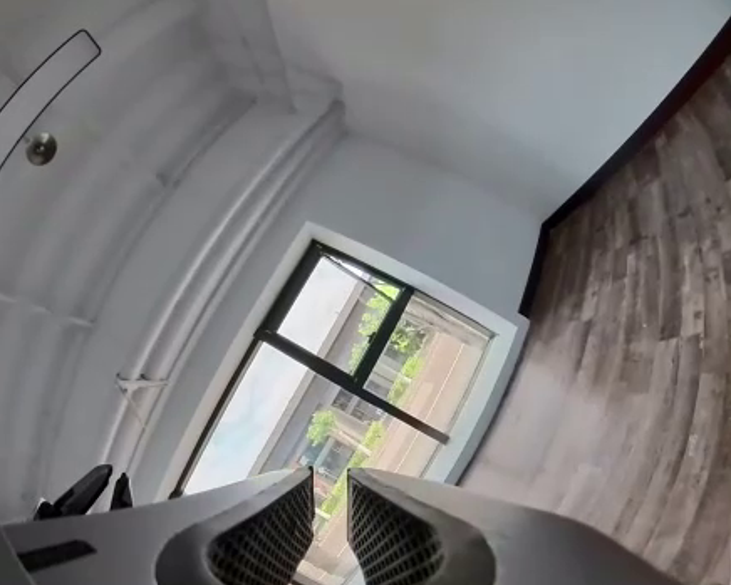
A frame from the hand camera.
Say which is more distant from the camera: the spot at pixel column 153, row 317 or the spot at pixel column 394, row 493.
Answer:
The more distant is the spot at pixel column 153, row 317.
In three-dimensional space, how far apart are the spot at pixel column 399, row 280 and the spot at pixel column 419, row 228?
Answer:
About 0.43 m apart.
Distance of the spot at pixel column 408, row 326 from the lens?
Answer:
Around 2.06 m.
